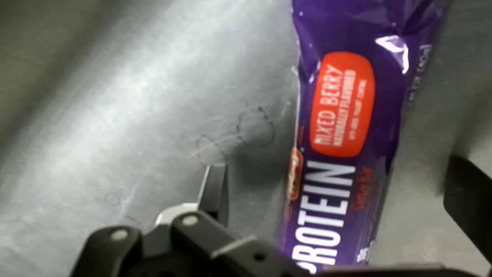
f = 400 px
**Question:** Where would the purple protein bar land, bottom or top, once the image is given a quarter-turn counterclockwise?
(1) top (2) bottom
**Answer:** (1)

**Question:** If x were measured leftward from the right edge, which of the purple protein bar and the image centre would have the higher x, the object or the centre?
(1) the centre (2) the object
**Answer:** (1)

